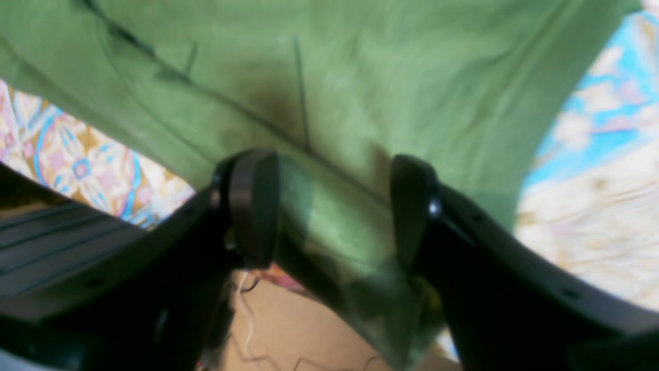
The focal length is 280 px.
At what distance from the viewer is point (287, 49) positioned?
0.131 m

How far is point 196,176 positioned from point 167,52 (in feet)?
0.209

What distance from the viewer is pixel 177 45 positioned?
14.0cm

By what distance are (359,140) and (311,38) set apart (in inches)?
2.04

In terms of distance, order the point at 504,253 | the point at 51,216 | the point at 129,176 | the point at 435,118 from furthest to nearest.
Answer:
the point at 51,216, the point at 129,176, the point at 435,118, the point at 504,253

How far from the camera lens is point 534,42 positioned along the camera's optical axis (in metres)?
0.128

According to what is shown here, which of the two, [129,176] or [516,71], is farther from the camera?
[129,176]

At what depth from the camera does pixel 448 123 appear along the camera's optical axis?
0.405 ft

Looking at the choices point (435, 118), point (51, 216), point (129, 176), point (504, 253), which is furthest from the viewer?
point (51, 216)

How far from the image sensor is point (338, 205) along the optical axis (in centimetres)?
13.4

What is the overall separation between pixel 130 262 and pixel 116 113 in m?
0.127

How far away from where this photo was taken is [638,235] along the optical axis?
13.4 cm

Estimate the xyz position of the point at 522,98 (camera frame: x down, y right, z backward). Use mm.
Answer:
(-39, 86, -125)

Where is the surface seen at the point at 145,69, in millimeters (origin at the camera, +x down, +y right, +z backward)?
(-60, -95, -144)

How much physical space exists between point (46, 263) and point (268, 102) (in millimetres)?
302

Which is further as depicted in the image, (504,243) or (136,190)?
(136,190)

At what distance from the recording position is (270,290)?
951mm

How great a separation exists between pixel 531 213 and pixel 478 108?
62 mm

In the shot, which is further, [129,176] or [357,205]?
[129,176]

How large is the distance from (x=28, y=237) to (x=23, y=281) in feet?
0.138

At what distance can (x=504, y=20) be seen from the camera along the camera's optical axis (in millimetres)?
129

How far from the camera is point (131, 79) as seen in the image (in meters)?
0.145

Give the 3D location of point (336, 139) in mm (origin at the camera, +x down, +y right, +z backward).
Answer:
(-22, 3, -134)
